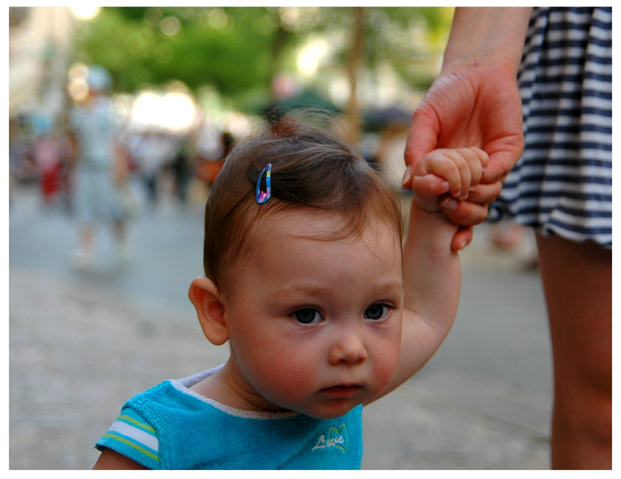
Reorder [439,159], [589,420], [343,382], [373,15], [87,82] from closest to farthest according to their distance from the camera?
[343,382]
[439,159]
[589,420]
[87,82]
[373,15]

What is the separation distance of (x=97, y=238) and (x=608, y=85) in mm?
8217

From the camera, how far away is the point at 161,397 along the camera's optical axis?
1.38 metres

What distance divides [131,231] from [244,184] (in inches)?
349

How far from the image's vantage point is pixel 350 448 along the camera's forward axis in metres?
1.52

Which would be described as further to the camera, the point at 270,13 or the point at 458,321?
the point at 270,13

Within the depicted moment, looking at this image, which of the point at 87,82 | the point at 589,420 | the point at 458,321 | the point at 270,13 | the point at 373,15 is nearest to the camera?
the point at 589,420

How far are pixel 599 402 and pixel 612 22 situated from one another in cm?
96

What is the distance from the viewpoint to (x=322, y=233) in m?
1.25

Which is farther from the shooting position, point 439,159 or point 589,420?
point 589,420

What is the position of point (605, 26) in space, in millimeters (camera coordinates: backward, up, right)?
(-1802, 544, 751)

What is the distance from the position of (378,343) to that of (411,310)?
35 cm

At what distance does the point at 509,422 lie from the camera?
126 inches

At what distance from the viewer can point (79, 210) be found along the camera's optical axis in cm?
711

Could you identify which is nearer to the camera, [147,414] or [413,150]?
[147,414]

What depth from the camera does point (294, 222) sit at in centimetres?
127

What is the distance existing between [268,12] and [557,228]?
18.0m

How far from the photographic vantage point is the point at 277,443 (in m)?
1.39

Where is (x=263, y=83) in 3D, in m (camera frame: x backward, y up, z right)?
(-28.22, 6.23, -1.88)

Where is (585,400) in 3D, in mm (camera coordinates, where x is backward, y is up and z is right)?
(-1830, -417, 713)

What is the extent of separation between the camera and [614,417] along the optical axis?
1.74 m

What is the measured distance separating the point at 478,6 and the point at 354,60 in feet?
25.8

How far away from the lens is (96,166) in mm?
7039
